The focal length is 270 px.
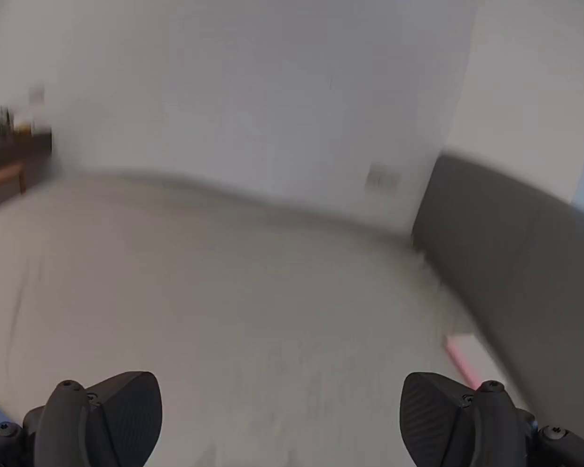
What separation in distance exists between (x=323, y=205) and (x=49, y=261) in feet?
4.01

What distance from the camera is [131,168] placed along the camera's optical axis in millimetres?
1289

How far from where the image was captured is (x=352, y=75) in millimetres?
1128

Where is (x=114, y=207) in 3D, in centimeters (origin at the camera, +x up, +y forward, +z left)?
(12.2, 95.1, 73.9)

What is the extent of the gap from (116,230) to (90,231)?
0.319 ft

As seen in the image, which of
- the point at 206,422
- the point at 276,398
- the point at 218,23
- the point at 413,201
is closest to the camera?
the point at 206,422

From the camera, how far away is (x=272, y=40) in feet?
3.47

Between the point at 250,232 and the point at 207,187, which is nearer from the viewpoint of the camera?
the point at 250,232

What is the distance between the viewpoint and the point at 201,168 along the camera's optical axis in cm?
130.6

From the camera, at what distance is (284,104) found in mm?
1189

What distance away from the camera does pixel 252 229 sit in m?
1.05

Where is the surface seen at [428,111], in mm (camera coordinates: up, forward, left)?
(637, 1181, -700)

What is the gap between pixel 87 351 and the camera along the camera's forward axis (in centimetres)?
38.5

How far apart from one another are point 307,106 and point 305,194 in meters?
0.44

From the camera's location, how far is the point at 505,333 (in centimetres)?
61.9

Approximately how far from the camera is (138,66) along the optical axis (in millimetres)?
1067

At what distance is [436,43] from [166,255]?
5.123 ft

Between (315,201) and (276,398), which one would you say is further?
(315,201)

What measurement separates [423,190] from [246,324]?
3.959 feet

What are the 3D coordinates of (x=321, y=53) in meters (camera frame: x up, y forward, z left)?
(0.854, 1.086, -0.144)

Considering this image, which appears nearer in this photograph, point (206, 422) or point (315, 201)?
point (206, 422)

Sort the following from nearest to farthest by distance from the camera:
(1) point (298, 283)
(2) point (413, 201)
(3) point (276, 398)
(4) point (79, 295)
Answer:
(3) point (276, 398) < (4) point (79, 295) < (1) point (298, 283) < (2) point (413, 201)

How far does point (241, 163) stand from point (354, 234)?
65.9 cm
